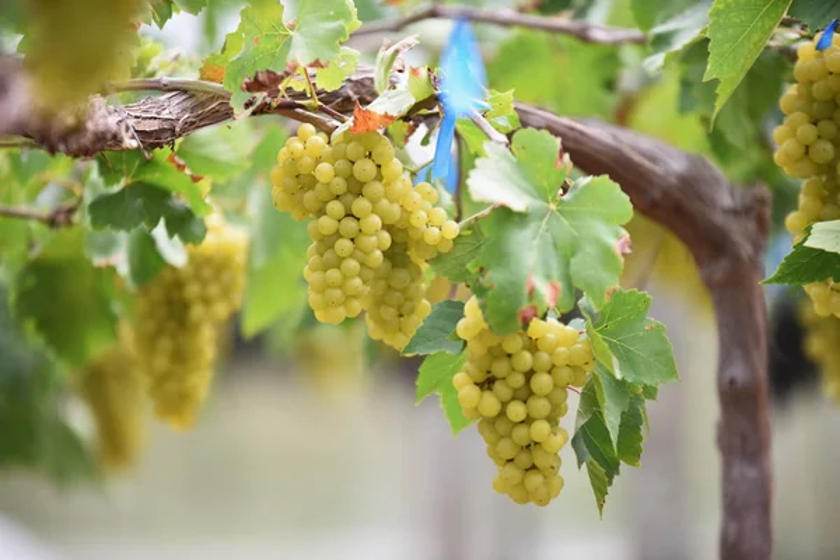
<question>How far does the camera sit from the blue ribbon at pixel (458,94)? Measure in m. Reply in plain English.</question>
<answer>It's roughly 1.223 metres from the lens.</answer>
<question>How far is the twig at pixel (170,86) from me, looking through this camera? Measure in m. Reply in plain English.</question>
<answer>Maybe 1.236 metres.</answer>
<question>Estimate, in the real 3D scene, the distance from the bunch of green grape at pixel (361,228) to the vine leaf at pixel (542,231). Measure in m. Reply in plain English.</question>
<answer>Best guess: 0.147 metres.</answer>
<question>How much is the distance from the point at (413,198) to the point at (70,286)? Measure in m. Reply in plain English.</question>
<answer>0.700 metres or so.</answer>
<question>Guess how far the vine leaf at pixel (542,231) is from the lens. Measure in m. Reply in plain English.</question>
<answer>Approximately 1.112 metres.</answer>
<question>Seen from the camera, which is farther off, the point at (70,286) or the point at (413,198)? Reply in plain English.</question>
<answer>The point at (70,286) lies farther out.</answer>
